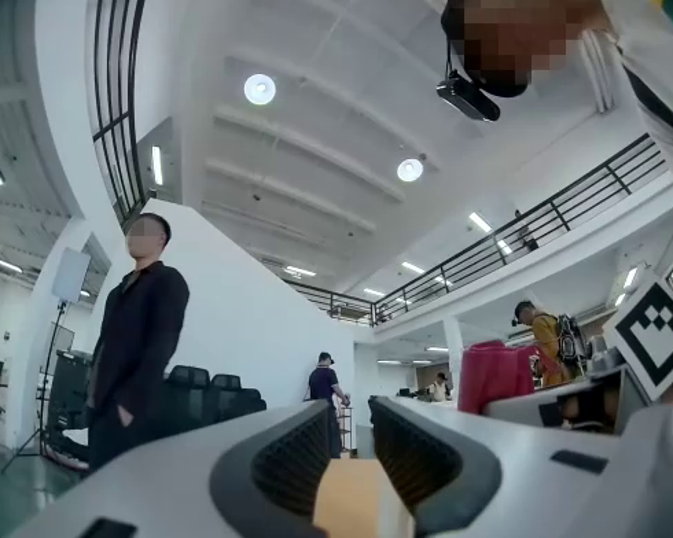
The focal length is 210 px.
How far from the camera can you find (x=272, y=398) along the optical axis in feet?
9.511

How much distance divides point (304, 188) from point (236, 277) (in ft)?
14.842

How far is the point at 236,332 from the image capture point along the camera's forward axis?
3.101 m

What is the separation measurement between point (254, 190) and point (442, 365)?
10.350 m

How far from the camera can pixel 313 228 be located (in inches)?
325.70

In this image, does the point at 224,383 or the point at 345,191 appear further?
the point at 345,191

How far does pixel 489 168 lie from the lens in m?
4.582

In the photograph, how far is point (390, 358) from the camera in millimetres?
8362

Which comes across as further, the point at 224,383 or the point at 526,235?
the point at 526,235

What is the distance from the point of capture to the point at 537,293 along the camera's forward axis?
146.75 inches

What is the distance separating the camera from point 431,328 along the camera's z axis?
551.1cm

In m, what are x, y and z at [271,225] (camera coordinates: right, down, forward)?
(-2.514, -1.693, 7.922)

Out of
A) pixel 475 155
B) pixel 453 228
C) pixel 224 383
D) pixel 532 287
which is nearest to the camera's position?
pixel 224 383

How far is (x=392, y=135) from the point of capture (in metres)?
5.374

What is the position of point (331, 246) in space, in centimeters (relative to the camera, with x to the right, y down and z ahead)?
(-21.6, -100.5, 917.3)

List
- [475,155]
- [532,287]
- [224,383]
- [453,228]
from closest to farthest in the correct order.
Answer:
[224,383], [532,287], [475,155], [453,228]

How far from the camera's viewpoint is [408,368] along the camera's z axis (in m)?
8.748

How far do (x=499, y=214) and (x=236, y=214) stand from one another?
9.395 m

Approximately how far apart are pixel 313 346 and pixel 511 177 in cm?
618.1

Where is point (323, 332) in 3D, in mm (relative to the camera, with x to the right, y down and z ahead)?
(-274, 1280, 4037)

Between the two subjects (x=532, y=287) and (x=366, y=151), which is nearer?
(x=532, y=287)

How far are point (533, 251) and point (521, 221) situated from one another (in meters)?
1.333

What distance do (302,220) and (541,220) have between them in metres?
7.417
